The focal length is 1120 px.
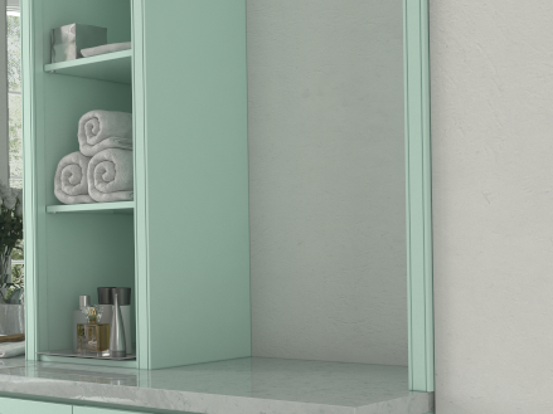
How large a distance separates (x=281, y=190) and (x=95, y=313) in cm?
451

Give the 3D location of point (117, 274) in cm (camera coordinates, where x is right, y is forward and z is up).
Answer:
(-50, 347, -21)

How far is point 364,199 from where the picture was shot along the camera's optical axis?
3061 mm

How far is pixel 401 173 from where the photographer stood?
3.00 meters

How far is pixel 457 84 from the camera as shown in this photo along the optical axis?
2.44 meters

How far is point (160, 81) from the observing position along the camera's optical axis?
2994 millimetres

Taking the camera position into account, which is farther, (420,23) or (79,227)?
(79,227)

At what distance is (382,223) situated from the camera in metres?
3.03

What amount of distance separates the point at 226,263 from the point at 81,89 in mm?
708

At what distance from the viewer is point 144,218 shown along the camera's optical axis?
2.94m

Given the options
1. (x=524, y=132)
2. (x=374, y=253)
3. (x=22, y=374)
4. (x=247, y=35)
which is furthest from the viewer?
(x=247, y=35)

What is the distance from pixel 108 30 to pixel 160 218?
800 mm

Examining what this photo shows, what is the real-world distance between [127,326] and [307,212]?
61cm

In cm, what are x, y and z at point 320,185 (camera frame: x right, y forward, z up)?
(12, 315, 6)

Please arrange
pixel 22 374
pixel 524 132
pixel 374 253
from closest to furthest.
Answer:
pixel 524 132
pixel 22 374
pixel 374 253

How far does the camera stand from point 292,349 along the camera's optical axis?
10.5ft

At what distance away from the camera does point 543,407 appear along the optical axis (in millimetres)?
2311

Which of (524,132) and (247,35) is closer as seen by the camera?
(524,132)

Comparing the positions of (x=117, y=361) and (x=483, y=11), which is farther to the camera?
(x=117, y=361)

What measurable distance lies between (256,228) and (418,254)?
2.92 ft

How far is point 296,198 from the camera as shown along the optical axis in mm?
3192

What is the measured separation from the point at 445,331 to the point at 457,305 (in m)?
0.07

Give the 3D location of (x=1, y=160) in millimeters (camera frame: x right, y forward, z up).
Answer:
(-985, 3945, 169)
